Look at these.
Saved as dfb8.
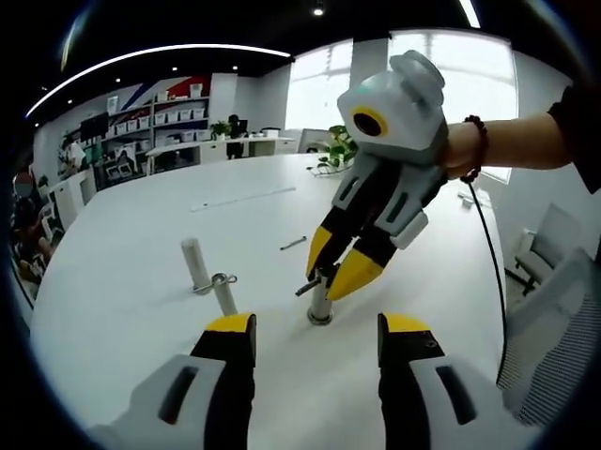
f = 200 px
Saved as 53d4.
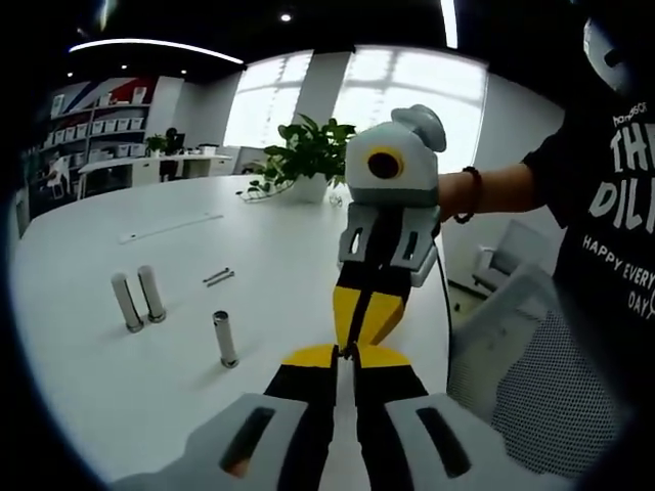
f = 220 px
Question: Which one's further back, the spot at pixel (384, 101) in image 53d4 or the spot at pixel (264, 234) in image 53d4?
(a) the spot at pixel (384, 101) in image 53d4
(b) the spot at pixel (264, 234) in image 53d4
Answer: a

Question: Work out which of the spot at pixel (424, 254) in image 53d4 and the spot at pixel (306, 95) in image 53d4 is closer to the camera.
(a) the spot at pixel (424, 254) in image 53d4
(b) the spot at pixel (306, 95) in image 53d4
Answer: a

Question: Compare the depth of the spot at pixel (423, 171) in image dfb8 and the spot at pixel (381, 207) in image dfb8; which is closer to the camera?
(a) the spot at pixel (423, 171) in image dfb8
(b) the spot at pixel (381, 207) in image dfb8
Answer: a

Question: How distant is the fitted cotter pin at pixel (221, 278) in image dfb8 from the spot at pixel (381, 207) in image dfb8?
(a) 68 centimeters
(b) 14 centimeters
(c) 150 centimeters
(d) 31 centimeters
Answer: b

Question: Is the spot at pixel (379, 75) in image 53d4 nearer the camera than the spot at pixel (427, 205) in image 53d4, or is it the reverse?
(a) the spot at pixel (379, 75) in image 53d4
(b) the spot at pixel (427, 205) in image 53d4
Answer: b

